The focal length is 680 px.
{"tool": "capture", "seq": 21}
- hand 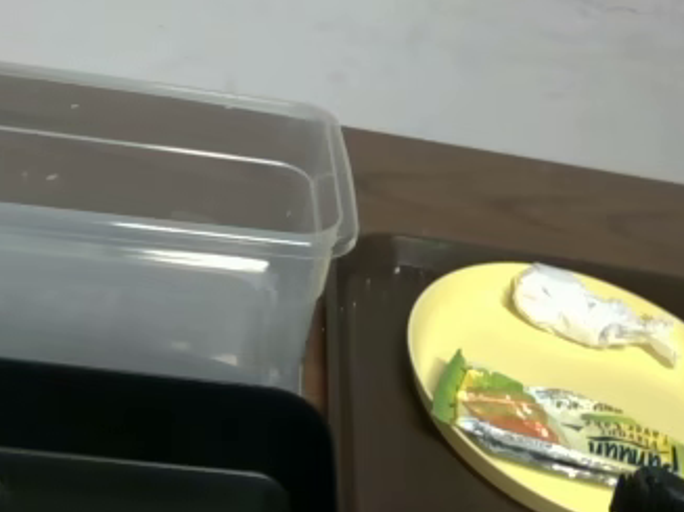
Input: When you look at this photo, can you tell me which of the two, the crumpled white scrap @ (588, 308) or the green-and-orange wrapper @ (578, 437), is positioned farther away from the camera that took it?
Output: crumpled white scrap
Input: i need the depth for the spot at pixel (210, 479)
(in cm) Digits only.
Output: 27.4
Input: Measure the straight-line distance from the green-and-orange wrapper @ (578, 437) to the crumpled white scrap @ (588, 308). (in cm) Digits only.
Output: 9.6
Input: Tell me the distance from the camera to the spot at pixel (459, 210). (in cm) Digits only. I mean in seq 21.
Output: 51.4
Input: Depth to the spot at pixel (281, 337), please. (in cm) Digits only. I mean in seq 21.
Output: 28.5
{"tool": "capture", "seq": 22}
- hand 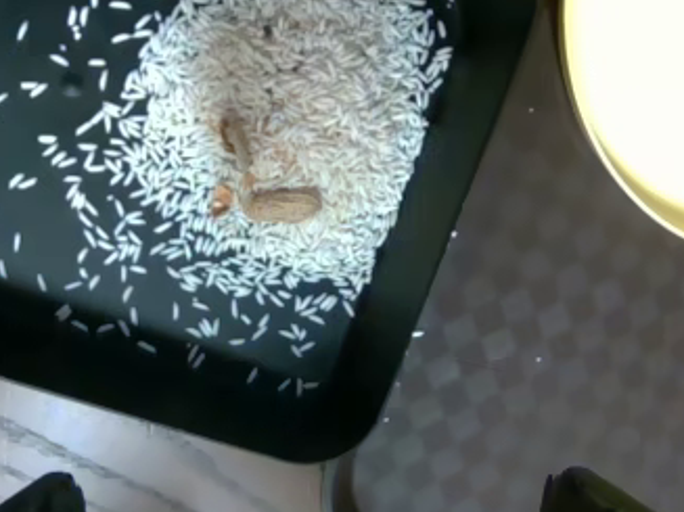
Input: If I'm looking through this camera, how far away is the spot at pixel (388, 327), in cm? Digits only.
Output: 25.2
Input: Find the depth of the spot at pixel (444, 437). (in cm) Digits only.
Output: 27.8
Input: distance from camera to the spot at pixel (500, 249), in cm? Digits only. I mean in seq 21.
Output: 44.5
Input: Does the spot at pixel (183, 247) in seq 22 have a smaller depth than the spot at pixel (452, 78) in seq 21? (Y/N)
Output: Y
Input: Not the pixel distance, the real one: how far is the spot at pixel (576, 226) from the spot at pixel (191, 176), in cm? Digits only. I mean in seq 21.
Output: 30.7
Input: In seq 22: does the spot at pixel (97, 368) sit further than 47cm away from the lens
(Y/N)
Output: N
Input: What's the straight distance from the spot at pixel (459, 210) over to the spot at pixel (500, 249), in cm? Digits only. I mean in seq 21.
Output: 7.7
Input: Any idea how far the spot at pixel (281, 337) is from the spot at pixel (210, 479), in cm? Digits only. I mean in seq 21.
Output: 6.5
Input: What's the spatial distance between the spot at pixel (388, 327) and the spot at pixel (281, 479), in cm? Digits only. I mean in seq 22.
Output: 7.8
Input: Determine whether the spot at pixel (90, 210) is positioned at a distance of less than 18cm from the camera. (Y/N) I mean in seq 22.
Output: N
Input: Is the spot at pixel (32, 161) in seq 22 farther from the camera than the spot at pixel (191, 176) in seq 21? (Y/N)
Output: N
